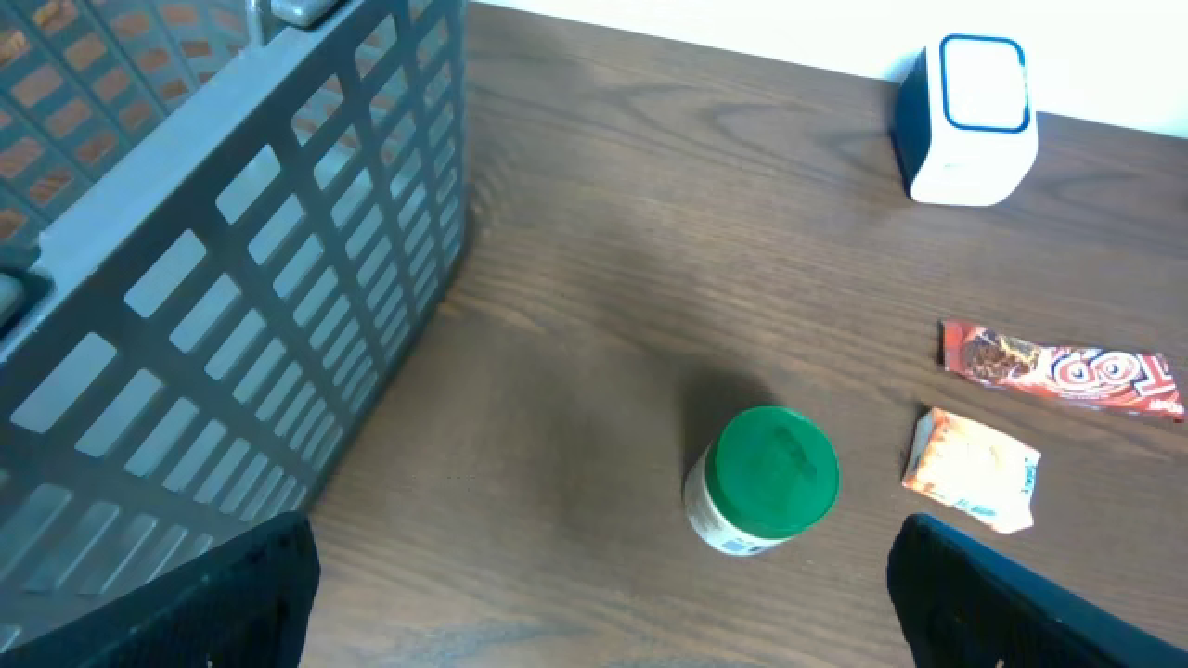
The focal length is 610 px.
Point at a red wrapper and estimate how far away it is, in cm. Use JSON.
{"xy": [1099, 379], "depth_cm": 42.0}
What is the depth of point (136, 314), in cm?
15.8
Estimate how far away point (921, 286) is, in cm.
47.4
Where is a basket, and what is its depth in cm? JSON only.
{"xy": [219, 303], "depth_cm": 19.1}
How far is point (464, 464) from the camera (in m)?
0.384
